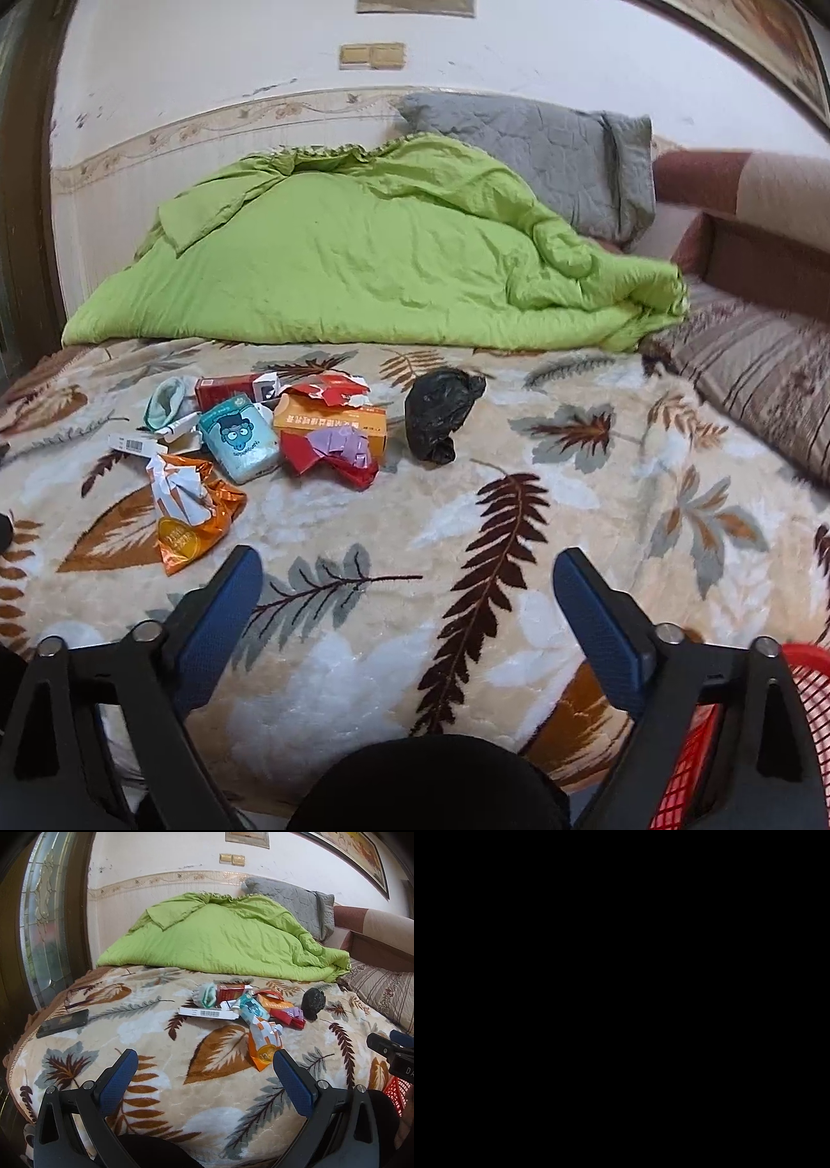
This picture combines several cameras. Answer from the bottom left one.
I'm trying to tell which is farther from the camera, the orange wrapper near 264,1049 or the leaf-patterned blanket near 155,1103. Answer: I think the orange wrapper.
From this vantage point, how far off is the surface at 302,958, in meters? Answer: That's 0.666 m.
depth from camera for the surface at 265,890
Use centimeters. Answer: It's about 72.1 cm away.
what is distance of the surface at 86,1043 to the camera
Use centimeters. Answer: The camera is 22.8 cm from the surface at 86,1043.
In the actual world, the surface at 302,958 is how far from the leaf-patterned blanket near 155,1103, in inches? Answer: Somewhere around 32.2 in.
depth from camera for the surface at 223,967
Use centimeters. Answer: It's roughly 60.7 cm from the lens.
